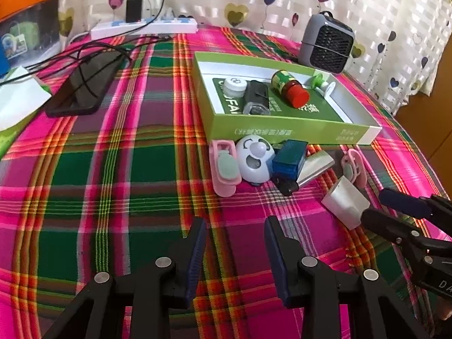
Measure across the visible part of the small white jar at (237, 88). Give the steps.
Actual span: about 2.8 cm
Endpoints: (222, 88), (246, 88)
Span in the image = 246 - 222 = 24 px
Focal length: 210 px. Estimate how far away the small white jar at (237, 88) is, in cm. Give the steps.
Distance from the camera = focal length * actual span / span in the image = 210 * 2.8 / 24 = 24.5 cm
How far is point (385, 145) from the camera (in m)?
0.28
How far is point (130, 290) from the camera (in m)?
0.06
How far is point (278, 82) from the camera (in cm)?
27.1
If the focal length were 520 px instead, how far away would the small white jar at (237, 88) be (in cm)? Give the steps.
Distance from the camera = focal length * actual span / span in the image = 520 * 2.8 / 24 = 60.7 cm
